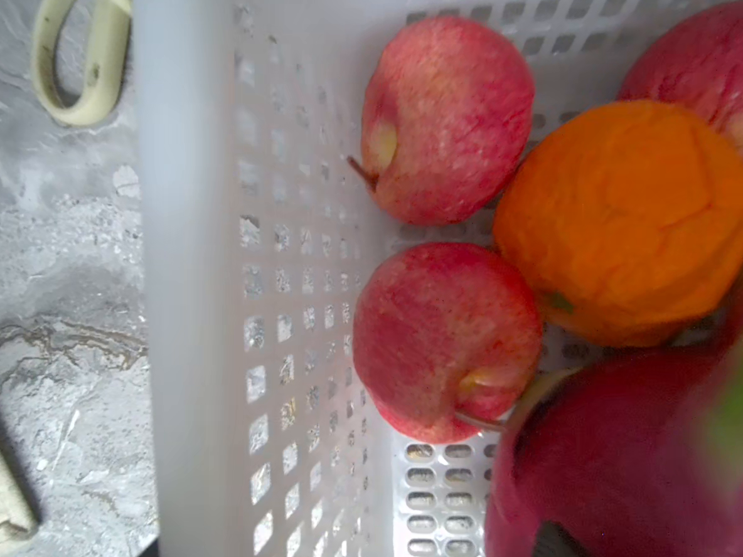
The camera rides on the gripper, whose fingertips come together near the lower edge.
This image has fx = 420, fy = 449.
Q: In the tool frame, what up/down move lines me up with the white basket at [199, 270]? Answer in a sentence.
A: Shift 0.057 m up.
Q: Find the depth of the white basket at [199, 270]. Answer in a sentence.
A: That's 0.081 m.
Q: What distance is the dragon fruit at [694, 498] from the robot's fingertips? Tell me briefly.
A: About 0.072 m.
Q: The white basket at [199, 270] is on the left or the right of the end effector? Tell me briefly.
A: From what I can see, left.
